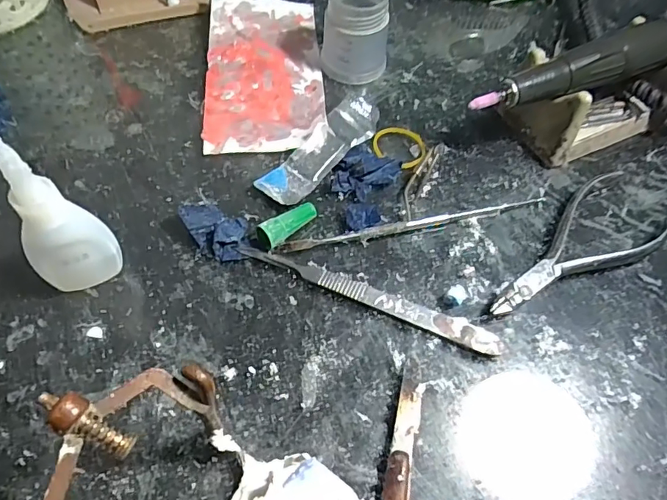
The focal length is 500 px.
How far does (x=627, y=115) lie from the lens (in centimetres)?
31.3

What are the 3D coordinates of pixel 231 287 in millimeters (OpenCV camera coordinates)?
(-51, 19, 247)

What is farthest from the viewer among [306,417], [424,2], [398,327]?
[424,2]

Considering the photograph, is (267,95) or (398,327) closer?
(398,327)

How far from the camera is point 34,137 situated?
0.29 m

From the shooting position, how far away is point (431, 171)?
0.954ft

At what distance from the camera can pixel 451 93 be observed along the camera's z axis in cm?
33.1

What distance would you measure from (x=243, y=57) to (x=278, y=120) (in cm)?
6.4

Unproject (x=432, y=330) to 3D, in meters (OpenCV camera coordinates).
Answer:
(0.047, 0.038, 0.234)

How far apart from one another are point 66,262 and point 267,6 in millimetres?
239

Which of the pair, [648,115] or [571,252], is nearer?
[571,252]

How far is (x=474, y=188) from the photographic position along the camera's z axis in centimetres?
28.8

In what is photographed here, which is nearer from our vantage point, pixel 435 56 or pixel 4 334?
pixel 4 334

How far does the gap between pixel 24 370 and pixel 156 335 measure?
0.187ft

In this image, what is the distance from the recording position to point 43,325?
0.757ft

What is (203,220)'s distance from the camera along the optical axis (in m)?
0.26

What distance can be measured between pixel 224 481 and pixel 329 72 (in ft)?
0.83

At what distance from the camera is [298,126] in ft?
0.99

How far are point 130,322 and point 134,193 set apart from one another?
0.08 meters

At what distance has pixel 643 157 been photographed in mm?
308

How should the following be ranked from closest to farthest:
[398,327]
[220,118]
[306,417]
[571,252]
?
1. [306,417]
2. [398,327]
3. [571,252]
4. [220,118]

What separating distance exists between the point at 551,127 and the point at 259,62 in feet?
0.62

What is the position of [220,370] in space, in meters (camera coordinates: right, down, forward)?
(-0.050, 0.054, 0.222)
